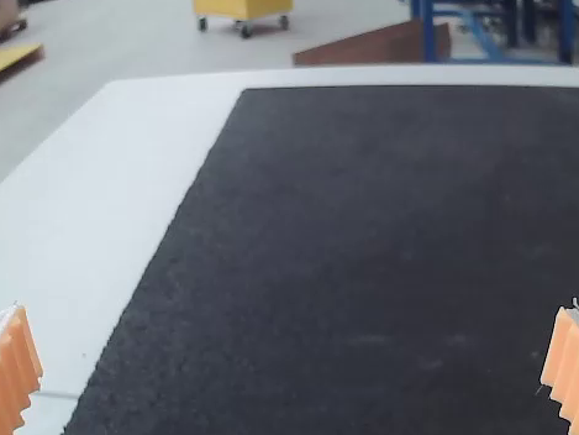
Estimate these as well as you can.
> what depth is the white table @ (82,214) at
approx. 65.3 centimeters
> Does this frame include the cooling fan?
no
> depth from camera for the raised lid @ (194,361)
not in view
